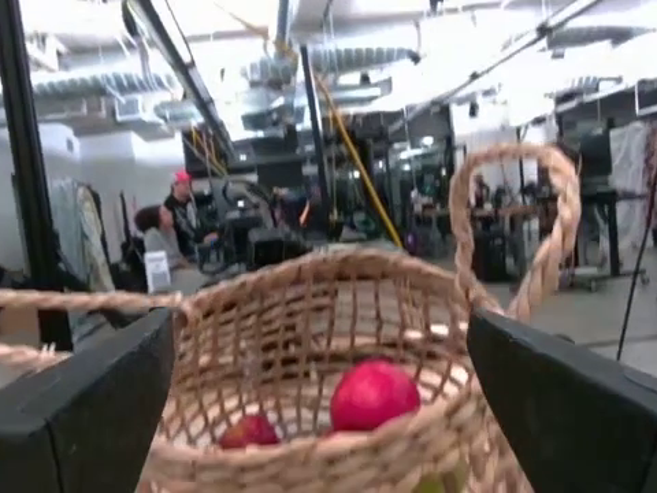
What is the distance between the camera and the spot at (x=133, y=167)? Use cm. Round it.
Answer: 536
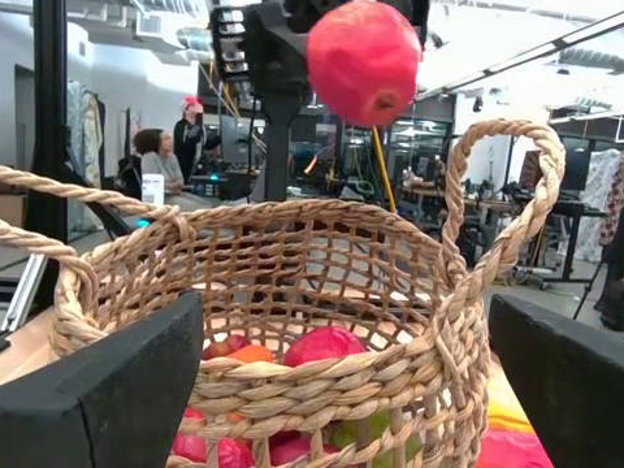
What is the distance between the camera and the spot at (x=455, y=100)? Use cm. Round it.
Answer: 572
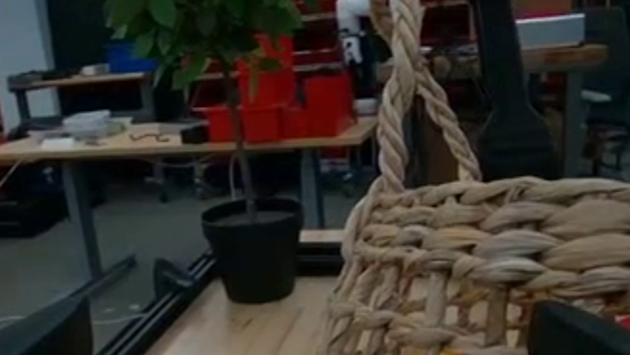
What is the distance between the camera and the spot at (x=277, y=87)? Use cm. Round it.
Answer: 247
